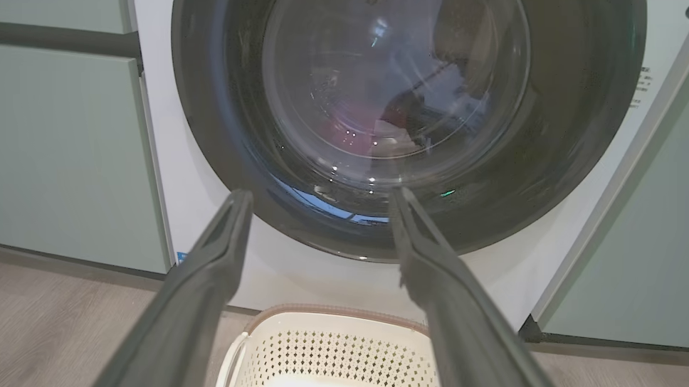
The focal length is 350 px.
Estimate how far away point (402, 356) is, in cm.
52.4
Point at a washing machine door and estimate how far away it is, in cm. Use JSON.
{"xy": [588, 89], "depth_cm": 35.6}
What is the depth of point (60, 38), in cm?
42.9
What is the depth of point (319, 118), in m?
0.465
